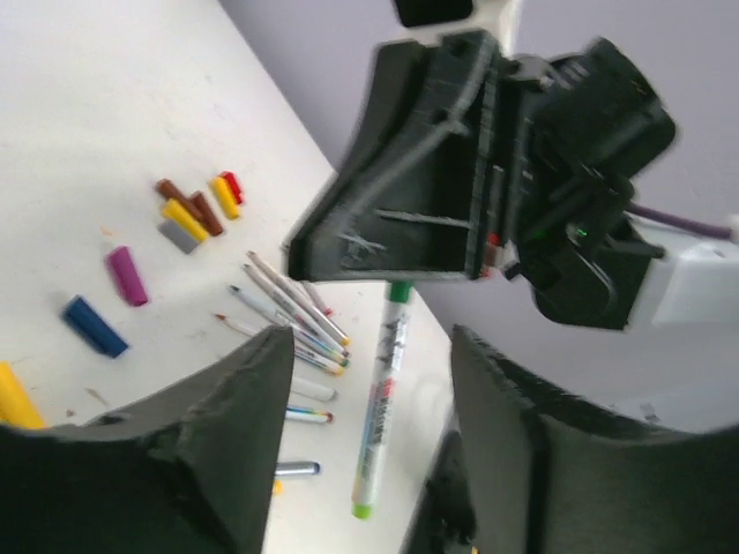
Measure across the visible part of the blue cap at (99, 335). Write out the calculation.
Physical size ≈ 4.0 cm
Edge pixels: (68, 304), (119, 355)
Size in the image = √((119 − 68)² + (355 − 304)²) = 72 px
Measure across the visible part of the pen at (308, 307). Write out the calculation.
Physical size ≈ 13.0 cm
Edge pixels: (250, 252), (347, 344)
Size in the image = √((347 − 250)² + (344 − 252)²) = 134 px
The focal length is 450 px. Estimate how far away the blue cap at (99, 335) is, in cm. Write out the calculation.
Distance = focal length × physical size / size in the image = 450 × 4.0 / 72 = 25.0 cm
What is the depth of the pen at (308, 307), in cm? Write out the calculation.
Distance = focal length × physical size / size in the image = 450 × 13.0 / 134 = 43.7 cm
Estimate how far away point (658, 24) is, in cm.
52.7
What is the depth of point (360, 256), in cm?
15.4
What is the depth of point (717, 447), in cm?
3.7
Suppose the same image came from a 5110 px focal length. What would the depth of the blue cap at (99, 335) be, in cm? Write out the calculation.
Distance = focal length × physical size / size in the image = 5110 × 4.0 / 72 = 283.9 cm
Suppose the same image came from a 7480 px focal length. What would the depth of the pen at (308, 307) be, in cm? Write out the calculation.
Distance = focal length × physical size / size in the image = 7480 × 13.0 / 134 = 725.7 cm
